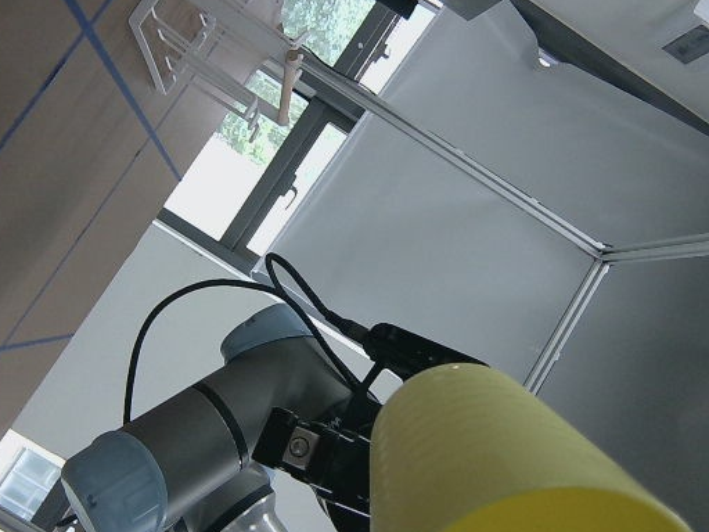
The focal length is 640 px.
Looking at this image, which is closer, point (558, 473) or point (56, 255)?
point (558, 473)

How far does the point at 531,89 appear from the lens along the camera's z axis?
295.2 cm

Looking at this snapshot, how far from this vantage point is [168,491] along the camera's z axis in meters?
0.510

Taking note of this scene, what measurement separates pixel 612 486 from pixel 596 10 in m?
2.995

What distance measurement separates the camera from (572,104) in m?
2.978

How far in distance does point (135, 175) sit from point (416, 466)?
988 millimetres

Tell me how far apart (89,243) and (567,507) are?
102.3 cm

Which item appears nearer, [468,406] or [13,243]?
[468,406]

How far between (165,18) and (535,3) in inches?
100.77

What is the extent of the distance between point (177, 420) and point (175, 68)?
56.1cm

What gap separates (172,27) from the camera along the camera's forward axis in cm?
80.9

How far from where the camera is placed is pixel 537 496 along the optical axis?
13.7 centimetres

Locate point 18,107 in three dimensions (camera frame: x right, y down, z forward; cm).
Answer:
(-30.9, -14.6, 58.1)

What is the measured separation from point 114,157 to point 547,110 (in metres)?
2.458

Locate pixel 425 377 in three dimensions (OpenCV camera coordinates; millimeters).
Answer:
(23, 35, 207)

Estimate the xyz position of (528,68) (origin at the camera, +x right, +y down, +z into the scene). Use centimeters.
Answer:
(79.3, -90.2, 295.3)

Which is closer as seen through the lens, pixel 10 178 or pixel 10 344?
pixel 10 178

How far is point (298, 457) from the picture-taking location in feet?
1.122

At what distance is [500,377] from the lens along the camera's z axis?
0.657 ft

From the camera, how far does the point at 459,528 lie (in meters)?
0.137

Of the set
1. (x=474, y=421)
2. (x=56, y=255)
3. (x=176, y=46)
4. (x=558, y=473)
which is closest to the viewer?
(x=558, y=473)

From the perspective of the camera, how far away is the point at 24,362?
1.105 m

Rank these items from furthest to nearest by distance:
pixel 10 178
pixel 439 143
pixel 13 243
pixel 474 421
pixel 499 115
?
pixel 499 115
pixel 439 143
pixel 13 243
pixel 10 178
pixel 474 421
